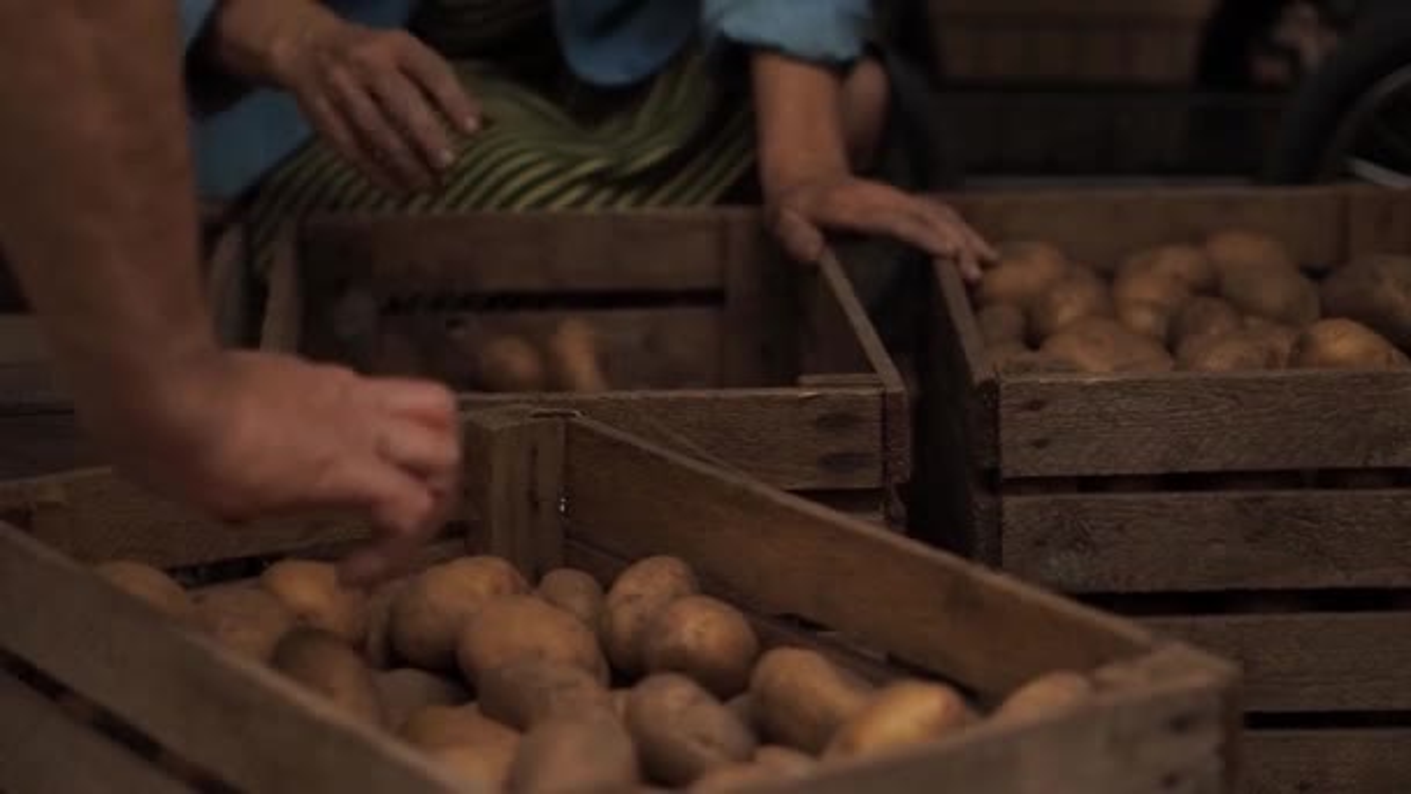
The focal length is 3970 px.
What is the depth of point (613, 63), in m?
3.359
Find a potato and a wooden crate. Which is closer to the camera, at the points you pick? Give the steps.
Potato: pixel (901, 720), depth ≈ 218.5 cm
Wooden crate: pixel (650, 321), depth ≈ 323.7 cm
Compare the depths: 218.5 < 323.7
Closer to the camera: potato
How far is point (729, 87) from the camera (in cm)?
334.4
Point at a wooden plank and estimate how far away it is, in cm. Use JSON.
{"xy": [829, 565], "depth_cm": 241.0}
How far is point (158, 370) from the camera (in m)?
2.128
